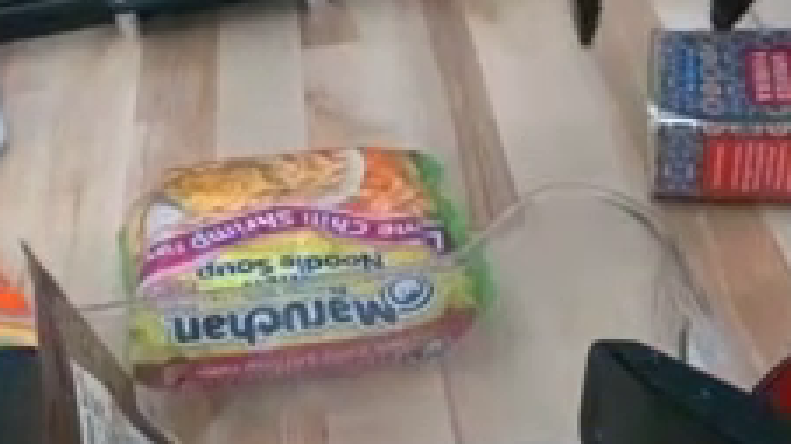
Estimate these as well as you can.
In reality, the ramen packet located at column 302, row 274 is 127 millimeters wide.
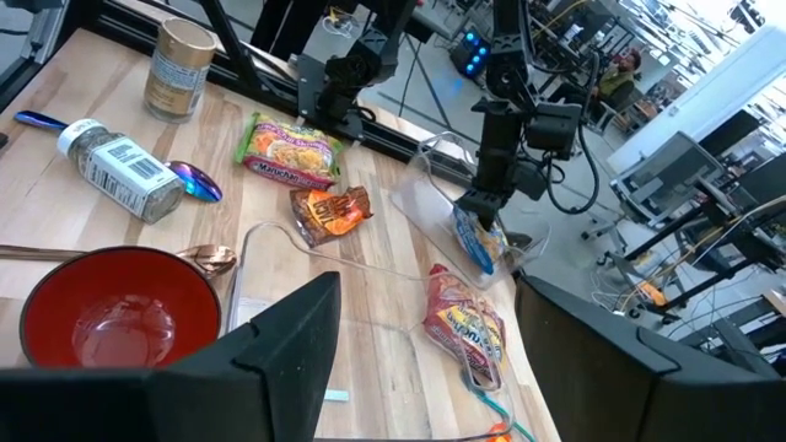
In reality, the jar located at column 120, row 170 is 55 millimeters wide.
